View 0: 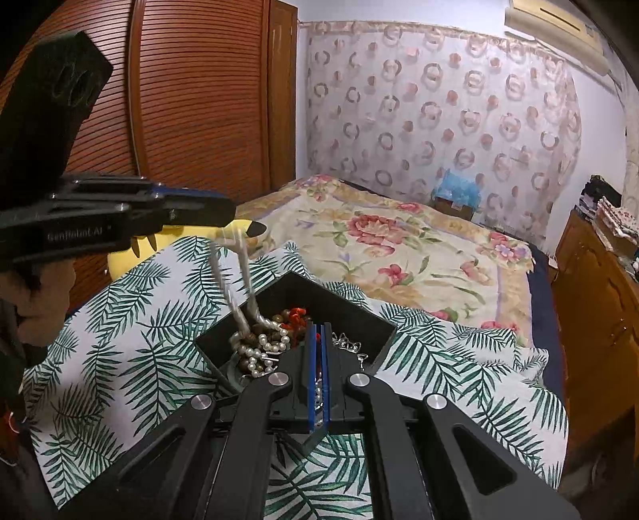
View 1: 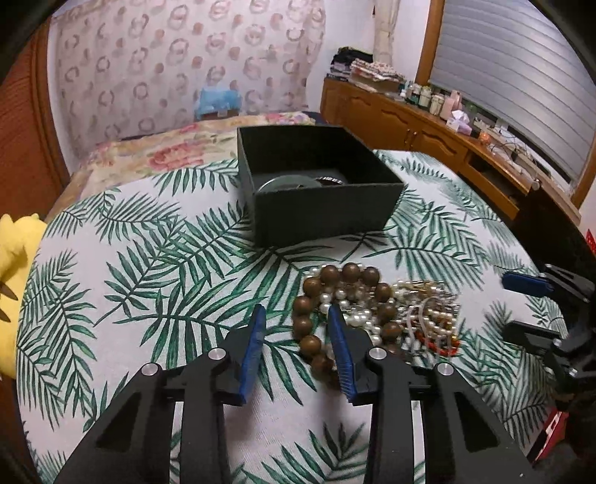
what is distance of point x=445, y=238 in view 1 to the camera Roughly 0.226 m.
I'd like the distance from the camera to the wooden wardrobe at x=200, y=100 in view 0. Looks like 0.774 m.
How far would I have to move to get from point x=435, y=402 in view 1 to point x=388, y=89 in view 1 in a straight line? About 1.897 m.
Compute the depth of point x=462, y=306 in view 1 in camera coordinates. Somewhere near 0.170 m.
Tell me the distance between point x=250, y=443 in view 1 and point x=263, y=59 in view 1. Estimated: 2.183 m.
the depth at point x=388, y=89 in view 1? Roughly 1.297 m from the viewpoint.
